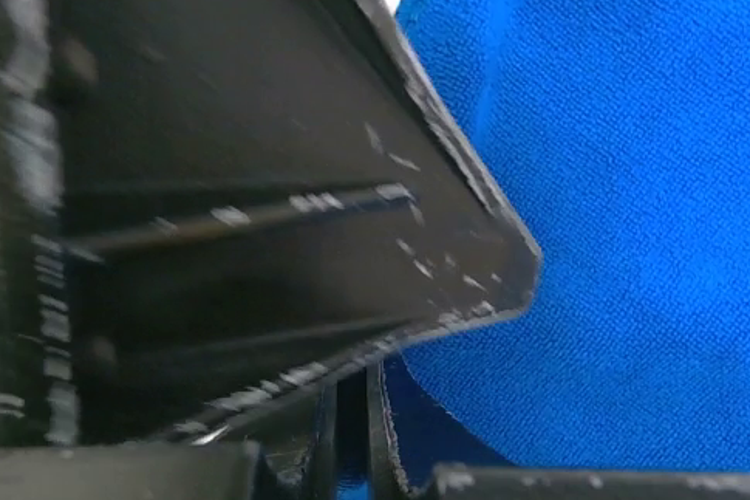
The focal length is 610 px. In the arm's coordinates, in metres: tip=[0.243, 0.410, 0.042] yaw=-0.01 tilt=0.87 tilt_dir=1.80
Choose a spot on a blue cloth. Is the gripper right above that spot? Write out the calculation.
Blue cloth: pixel (644, 87)
Spot straight below the gripper: (352, 344)
Error right in the image ~ 0.067 m
Error up in the image ~ 0.062 m
Image right, in the arm's axes = (cos(yaw), sin(yaw)) = (cos(-0.01), sin(-0.01)) = (1.000, -0.010)
Image up, in the arm's axes = (-sin(yaw), cos(yaw)) = (0.010, 1.000)
Move = error right * image right + error up * image up = 0.067 * (1.000, -0.010) + 0.062 * (0.010, 1.000) = (0.068, 0.061) m
Target = tip + move = (0.243, 0.410) + (0.068, 0.061) = (0.311, 0.471) m
Distance to move = sqrt(0.068**2 + 0.061**2) = 0.091 m
Lined up (within 0.02 m)? 0.091 >= 0.02, so no
